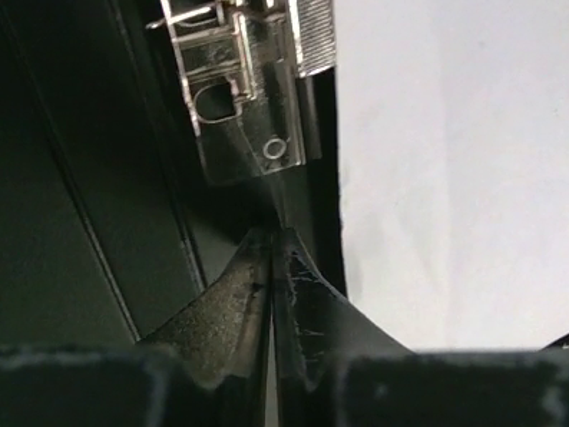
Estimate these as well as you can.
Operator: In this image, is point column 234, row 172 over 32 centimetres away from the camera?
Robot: No.
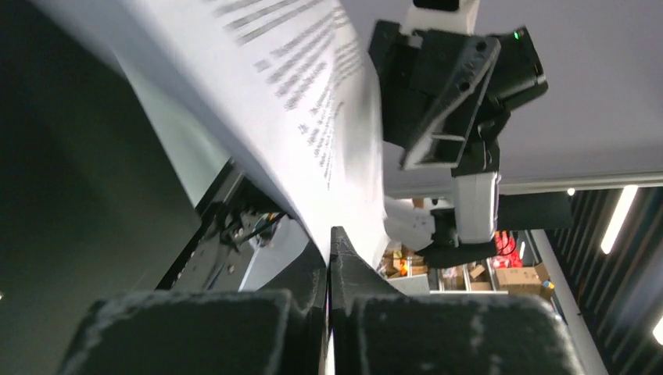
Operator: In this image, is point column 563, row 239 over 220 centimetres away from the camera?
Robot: Yes.
